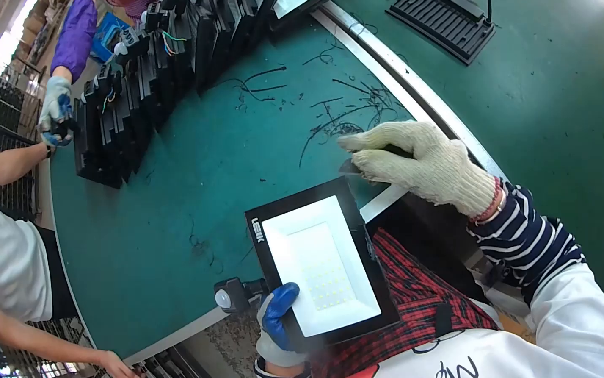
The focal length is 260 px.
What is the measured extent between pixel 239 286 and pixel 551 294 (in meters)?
0.366

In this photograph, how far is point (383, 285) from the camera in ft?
0.879

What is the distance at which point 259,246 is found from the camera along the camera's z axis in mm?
302

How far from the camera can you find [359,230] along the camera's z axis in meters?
0.285

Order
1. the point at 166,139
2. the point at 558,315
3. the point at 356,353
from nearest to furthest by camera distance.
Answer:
the point at 558,315, the point at 356,353, the point at 166,139

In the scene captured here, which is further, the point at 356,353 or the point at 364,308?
the point at 356,353

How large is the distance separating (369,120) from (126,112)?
40.5cm

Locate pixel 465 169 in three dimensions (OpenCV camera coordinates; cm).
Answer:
(16.2, -1.7, 22.3)

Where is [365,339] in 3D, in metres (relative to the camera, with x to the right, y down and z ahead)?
(0.089, 0.237, 0.349)

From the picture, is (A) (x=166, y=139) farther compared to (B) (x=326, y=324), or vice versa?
(A) (x=166, y=139)

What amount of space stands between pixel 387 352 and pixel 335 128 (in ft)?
1.063

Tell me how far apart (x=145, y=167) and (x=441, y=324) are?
0.563 m

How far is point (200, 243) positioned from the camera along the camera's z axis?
0.388 m

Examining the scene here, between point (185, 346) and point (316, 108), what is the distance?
1.406m

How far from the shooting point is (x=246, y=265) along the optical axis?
36.6 centimetres

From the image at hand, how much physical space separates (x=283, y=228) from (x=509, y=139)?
361 millimetres

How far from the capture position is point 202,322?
37.4cm

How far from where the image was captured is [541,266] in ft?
0.679

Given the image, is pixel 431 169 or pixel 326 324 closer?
pixel 431 169

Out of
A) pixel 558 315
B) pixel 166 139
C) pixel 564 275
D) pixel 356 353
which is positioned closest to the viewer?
pixel 558 315

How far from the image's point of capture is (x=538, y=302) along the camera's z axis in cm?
18.4

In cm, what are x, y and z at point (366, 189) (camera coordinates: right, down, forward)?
(8.2, 0.1, 32.8)

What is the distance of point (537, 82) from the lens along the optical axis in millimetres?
297
